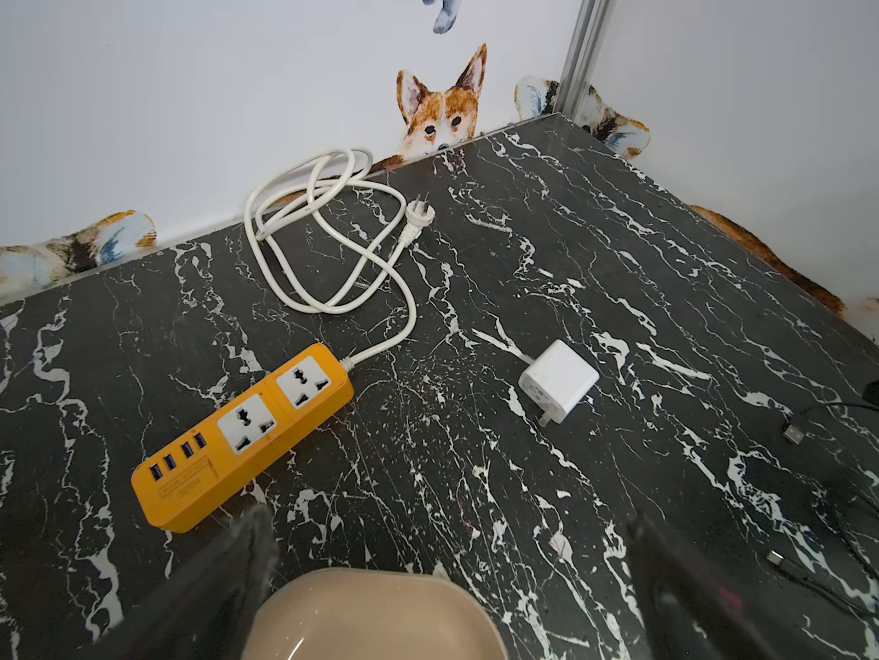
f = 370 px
Which half of the photo could be discarded by mistake without losing the orange power strip, left or right?
Answer: Right.
If someone behind the camera can't find the white charger block located at (559,380), should I say check to the left or right of the orange power strip?
Answer: Right.
